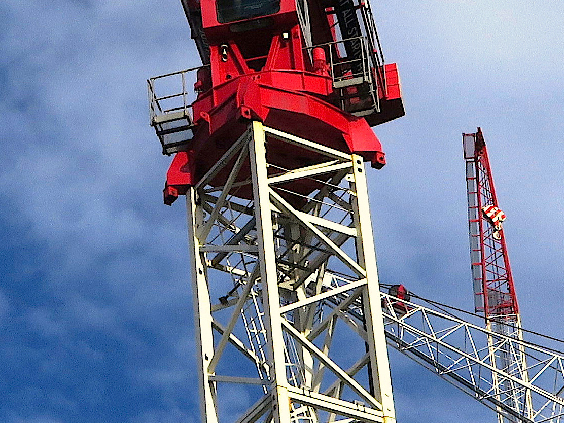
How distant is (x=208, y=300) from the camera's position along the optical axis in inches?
1621

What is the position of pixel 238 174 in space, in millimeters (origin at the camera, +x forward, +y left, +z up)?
(41981, 1066, 894)

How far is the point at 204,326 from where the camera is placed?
1600 inches

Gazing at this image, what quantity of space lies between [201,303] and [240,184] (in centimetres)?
336

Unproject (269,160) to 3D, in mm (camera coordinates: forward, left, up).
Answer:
(43068, 311, 1269)

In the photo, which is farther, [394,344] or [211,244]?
[394,344]

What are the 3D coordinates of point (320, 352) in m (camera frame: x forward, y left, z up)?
(39.63, -0.88, -3.24)

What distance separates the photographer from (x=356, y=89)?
4393cm

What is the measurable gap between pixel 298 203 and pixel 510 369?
3901 centimetres

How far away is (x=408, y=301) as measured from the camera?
255ft

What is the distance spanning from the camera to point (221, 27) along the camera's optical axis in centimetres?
4385

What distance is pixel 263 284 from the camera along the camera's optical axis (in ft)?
127

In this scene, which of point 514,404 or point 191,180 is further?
point 514,404

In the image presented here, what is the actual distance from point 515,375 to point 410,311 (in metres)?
5.53

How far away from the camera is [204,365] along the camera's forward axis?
132ft

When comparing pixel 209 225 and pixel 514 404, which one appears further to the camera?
pixel 514 404

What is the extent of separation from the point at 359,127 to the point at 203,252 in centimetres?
520

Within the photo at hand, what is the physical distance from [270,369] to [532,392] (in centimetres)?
4072

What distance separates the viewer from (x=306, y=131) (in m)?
42.4

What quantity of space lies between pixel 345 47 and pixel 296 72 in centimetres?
390

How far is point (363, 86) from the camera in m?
43.9
